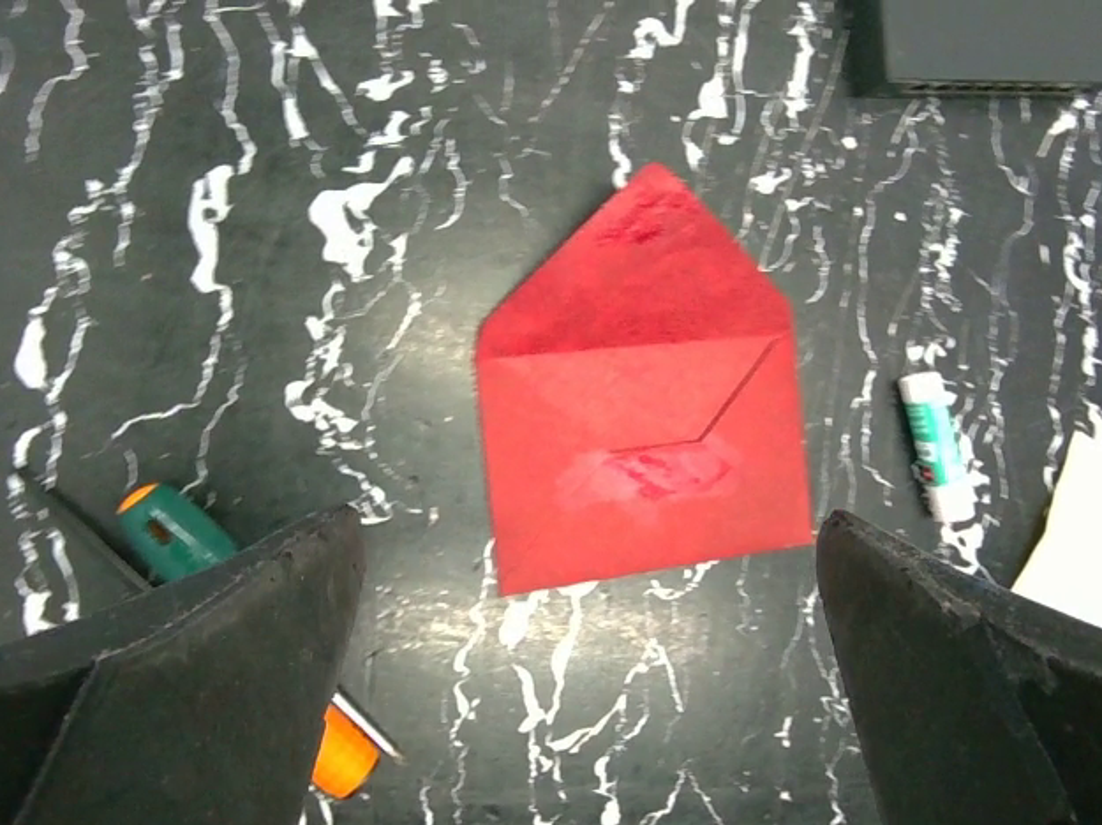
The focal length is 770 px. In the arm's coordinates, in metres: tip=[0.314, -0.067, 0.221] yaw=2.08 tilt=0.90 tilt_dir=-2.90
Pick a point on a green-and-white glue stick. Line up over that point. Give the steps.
Green-and-white glue stick: at (923, 386)
Going straight down, the gripper lands at: (450, 462)
Error right in the image ≈ 0.245 m
Error up in the image ≈ 0.036 m
Image right, in the arm's axes = (cos(yaw), sin(yaw)) = (cos(2.08), sin(2.08)) = (-0.487, 0.873)
Image up, in the arm's axes = (-sin(yaw), cos(yaw)) = (-0.873, -0.487)
Move = error right × image right + error up × image up = 0.245 × (-0.487, 0.873) + 0.036 × (-0.873, -0.487) = (-0.151, 0.196) m
New position = tip + move = (0.314, -0.067) + (-0.151, 0.196) = (0.163, 0.129) m
Distance to move = √((-0.151)² + 0.196²) = 0.247 m
Lined up already (within 0.02 m)? 0.247 ≥ 0.02, so no
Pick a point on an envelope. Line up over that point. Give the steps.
Envelope: at (637, 344)
Going straight down, the gripper lands at: (450, 462)
Error right in the image ≈ 0.088 m
Error up in the image ≈ 0.055 m
Image right, in the arm's axes = (cos(yaw), sin(yaw)) = (cos(2.08), sin(2.08)) = (-0.487, 0.873)
Image up, in the arm's axes = (-sin(yaw), cos(yaw)) = (-0.873, -0.487)
Move = error right × image right + error up × image up = 0.088 × (-0.487, 0.873) + 0.055 × (-0.873, -0.487) = (-0.091, 0.050) m
New position = tip + move = (0.314, -0.067) + (-0.091, 0.050) = (0.223, -0.017) m
Distance to move = √((-0.091)² + 0.050²) = 0.104 m
Lined up already (within 0.02 m)? 0.104 ≥ 0.02, so no
